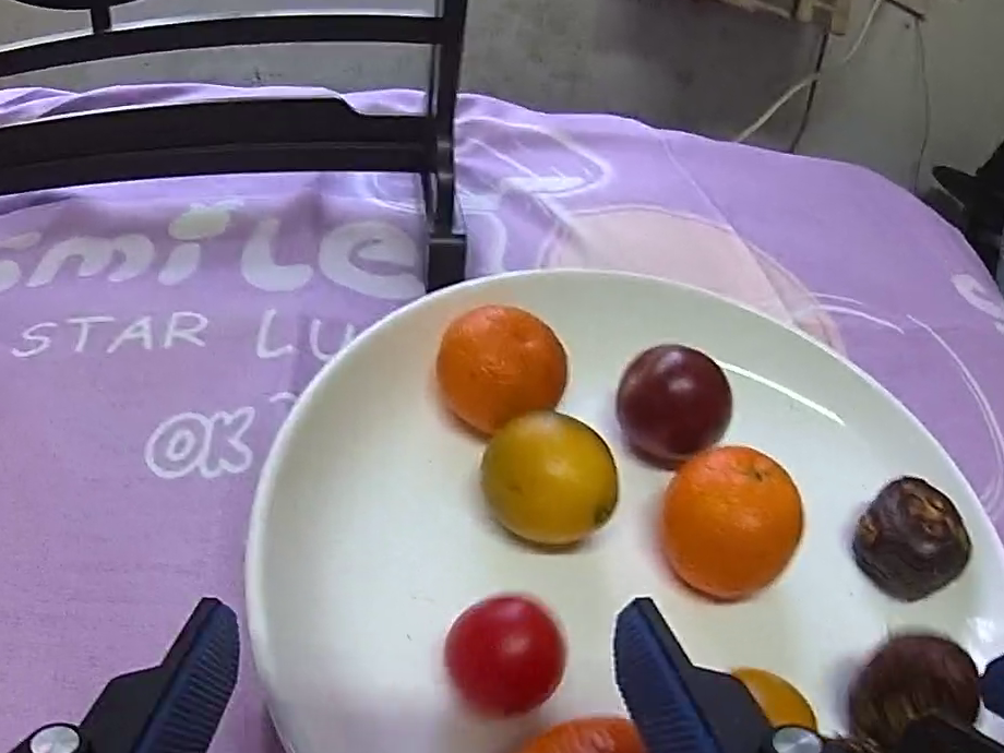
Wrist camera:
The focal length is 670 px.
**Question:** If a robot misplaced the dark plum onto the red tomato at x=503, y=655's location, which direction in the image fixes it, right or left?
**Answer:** right

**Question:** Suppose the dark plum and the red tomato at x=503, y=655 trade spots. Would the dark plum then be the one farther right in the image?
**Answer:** no

